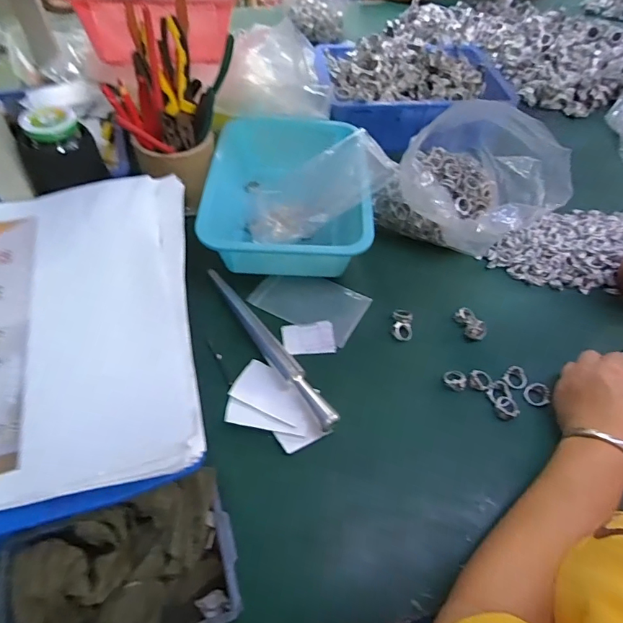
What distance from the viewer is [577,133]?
742mm

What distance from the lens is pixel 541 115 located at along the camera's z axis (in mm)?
787

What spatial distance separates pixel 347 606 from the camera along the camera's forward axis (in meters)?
0.327

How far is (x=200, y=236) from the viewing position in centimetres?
46.0

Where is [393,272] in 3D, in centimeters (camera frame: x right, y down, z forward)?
(10.0, -4.7, 52.8)

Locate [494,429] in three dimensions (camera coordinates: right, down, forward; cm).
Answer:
(17.5, 11.3, 41.5)

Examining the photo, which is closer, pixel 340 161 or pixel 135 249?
pixel 135 249

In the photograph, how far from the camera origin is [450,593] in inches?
13.09

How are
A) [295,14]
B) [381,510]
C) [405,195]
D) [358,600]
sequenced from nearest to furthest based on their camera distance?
[358,600] → [381,510] → [405,195] → [295,14]

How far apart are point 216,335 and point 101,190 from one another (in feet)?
0.616

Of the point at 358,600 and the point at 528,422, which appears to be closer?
the point at 358,600

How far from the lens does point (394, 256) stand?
54.4 cm

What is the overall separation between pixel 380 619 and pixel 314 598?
51 mm

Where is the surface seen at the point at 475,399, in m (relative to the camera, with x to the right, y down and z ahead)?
(0.165, 0.089, 0.436)

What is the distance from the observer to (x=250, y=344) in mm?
469

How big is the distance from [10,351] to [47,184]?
187 millimetres

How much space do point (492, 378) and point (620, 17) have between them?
1.068 meters

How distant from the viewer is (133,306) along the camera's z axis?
0.352 m

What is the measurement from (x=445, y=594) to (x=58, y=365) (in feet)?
1.132

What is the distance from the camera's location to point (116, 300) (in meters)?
0.356

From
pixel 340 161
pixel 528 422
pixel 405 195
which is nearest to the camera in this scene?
pixel 528 422

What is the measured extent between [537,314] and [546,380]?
0.085m

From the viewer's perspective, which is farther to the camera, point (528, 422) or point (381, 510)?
point (528, 422)
